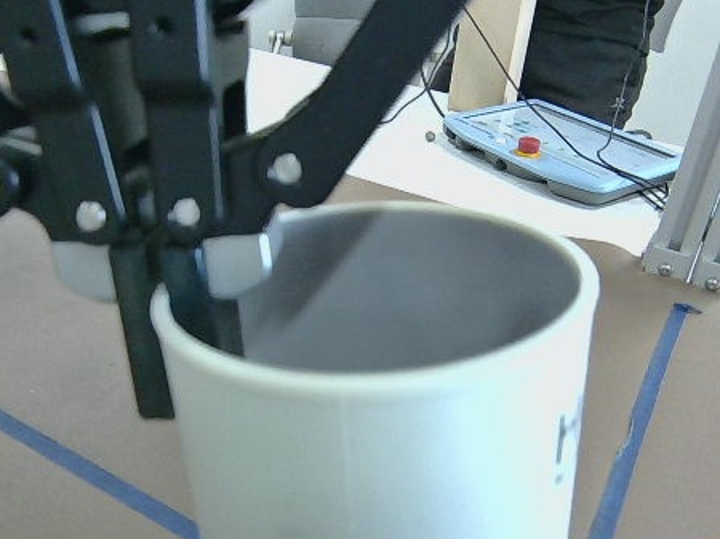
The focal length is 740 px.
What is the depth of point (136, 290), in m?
0.13
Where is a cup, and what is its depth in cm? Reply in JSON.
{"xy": [383, 453], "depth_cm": 10.0}
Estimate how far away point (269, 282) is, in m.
0.15
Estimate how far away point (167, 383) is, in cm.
13.0
